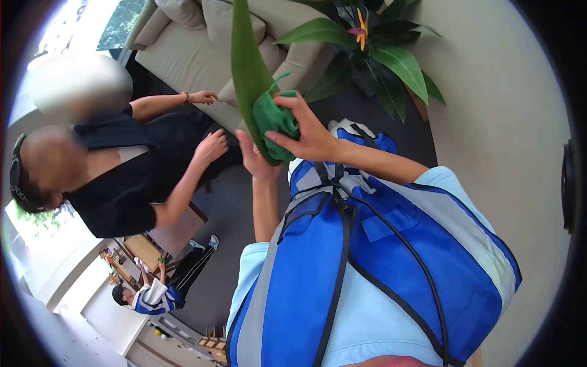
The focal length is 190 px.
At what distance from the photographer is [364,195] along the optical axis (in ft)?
1.094

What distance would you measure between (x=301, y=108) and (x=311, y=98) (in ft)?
1.039

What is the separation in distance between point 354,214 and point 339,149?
129 millimetres

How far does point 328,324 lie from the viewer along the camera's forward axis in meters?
0.146

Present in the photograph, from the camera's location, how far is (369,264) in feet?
0.664

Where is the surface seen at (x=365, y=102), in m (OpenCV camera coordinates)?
(0.572, -0.637, 1.237)

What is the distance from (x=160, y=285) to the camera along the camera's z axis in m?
1.337

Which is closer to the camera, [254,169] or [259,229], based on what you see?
[254,169]

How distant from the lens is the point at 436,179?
266 millimetres

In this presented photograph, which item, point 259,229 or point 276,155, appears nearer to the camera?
point 276,155

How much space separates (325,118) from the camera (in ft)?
5.090

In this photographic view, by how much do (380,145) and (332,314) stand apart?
39.7 cm

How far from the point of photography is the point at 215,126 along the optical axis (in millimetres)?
1057

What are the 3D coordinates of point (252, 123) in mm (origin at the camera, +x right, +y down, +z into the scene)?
(-61, -105, 292)

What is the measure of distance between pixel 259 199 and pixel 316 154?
6.25 inches

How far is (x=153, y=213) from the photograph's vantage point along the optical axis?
48.3 centimetres

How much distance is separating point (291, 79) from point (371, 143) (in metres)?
0.447

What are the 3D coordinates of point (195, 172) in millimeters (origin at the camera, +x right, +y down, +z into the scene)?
(-307, -46, 555)

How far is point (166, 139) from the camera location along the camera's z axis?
55.0cm

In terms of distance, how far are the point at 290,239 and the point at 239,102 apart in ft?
0.745
